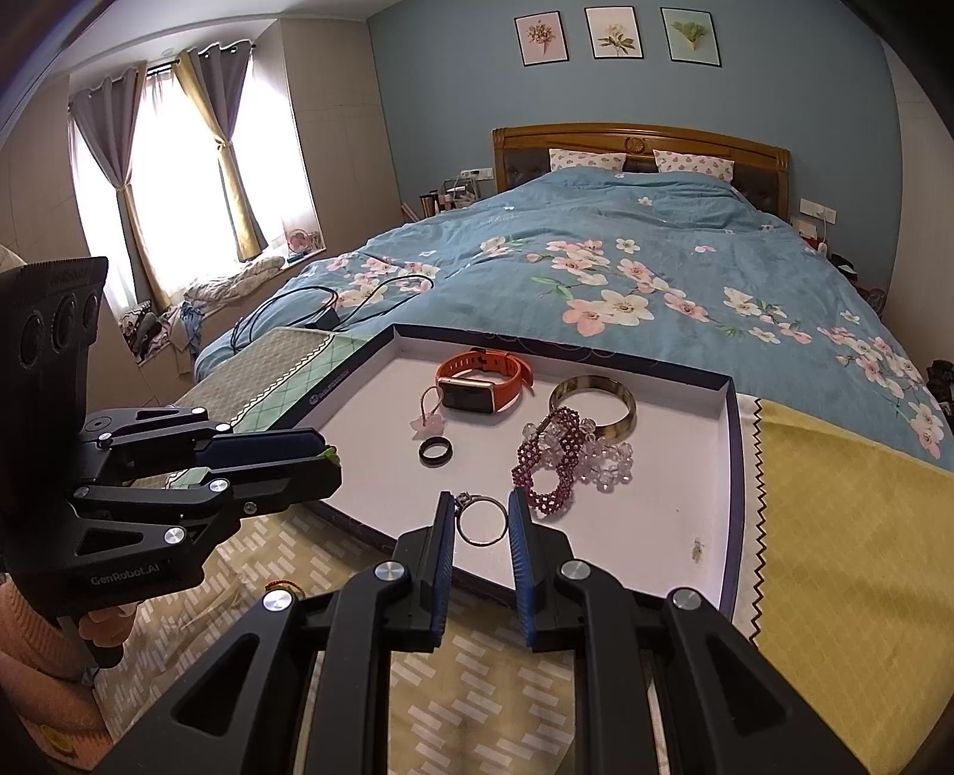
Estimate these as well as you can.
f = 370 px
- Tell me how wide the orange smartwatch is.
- About 6.8cm across.
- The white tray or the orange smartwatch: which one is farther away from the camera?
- The farther one is the orange smartwatch.
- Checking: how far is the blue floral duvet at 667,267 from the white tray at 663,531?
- About 71.6cm apart.
